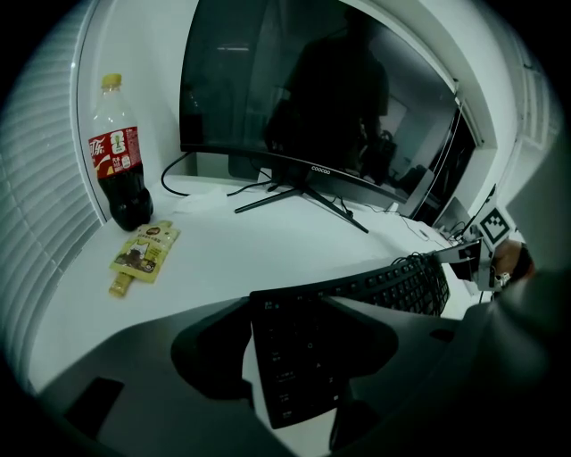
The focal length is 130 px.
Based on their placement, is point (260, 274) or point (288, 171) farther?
point (288, 171)

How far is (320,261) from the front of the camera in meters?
0.22

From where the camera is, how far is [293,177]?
382 mm

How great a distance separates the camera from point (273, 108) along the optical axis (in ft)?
0.63

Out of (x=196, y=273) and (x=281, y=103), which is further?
(x=281, y=103)

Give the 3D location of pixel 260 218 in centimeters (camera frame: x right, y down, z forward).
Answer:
(-5.2, -2.3, 27.5)

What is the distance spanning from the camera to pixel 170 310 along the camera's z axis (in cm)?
11.1

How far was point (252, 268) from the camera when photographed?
184 mm

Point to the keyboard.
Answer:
[393, 286]

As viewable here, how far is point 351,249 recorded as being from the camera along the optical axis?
0.26m

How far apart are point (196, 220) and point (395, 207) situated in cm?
69.1

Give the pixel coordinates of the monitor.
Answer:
(303, 90)

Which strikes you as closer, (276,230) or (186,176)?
(276,230)

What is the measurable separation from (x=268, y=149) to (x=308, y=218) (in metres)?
0.17

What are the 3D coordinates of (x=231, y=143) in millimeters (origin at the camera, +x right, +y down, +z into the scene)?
(-107, -172, 232)

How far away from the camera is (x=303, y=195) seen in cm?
40.6

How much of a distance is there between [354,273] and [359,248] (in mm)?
78

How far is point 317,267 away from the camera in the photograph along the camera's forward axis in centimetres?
21.1

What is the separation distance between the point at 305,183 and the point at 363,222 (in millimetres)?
212
